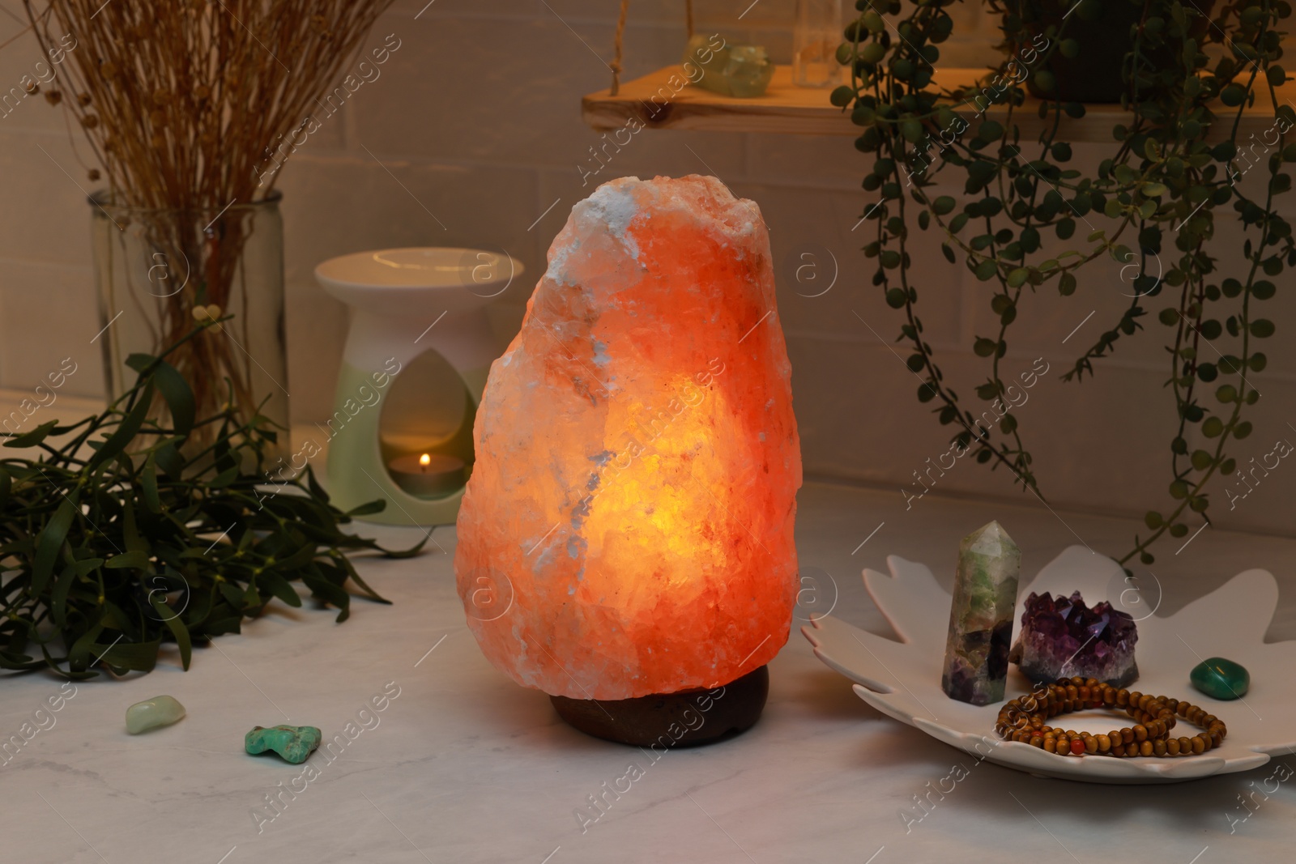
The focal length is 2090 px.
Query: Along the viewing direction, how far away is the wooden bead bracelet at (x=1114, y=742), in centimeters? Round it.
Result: 77cm
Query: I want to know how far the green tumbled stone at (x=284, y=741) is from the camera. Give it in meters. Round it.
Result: 0.80m
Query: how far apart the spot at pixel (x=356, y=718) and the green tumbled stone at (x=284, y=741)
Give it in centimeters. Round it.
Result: 4cm
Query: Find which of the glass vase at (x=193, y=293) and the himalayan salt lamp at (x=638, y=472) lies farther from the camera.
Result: the glass vase
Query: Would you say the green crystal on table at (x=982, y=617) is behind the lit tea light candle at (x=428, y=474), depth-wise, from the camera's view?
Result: no
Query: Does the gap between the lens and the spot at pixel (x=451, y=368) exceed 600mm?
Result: yes
